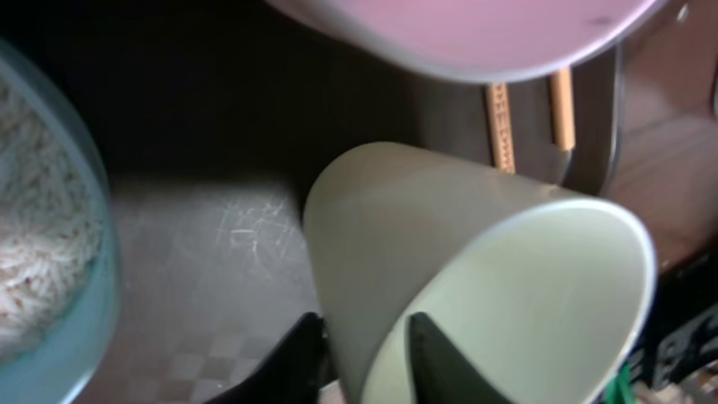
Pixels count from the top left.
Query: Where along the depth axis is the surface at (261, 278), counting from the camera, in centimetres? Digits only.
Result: 14.4
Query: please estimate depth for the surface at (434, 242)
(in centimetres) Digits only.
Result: 6.9
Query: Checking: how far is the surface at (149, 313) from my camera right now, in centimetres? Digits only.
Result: 13.2
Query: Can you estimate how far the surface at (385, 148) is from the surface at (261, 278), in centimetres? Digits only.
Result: 7.0
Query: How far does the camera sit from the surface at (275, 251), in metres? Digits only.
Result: 0.142
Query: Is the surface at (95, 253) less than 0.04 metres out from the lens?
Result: no
